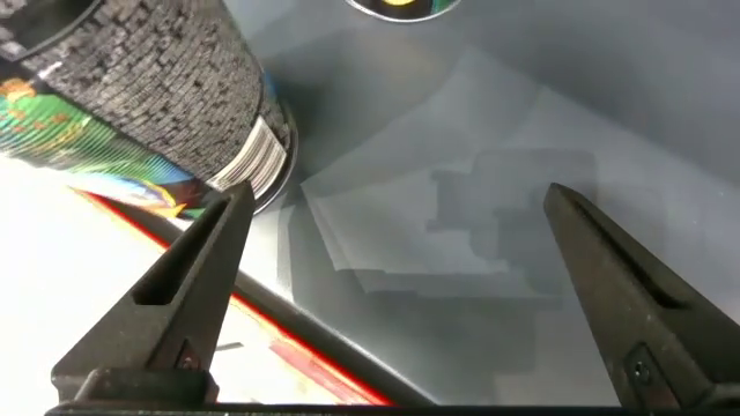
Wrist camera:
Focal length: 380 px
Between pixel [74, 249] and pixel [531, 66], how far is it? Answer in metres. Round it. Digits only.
0.21
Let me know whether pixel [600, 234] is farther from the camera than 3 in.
yep
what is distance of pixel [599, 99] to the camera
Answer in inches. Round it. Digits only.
6
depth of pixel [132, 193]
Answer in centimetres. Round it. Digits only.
11
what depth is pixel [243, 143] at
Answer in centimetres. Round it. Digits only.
12
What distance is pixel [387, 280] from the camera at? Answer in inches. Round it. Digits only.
6
